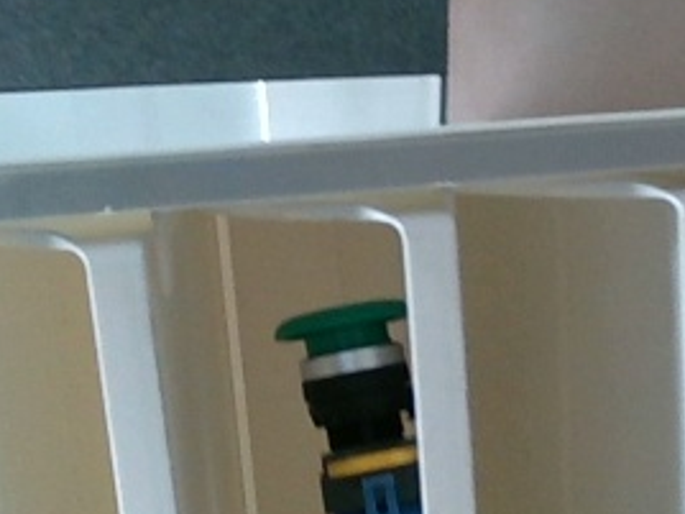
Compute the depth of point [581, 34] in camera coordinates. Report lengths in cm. Its depth is about 38.5 cm.
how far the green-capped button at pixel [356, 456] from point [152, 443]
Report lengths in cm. About 5.7 cm.
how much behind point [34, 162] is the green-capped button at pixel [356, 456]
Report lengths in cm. 4.9 cm, approximately.
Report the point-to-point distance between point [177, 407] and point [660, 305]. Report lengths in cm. Looks like 12.1 cm.
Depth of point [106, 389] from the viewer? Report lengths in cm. Point [106, 389] sits about 21.8 cm away.
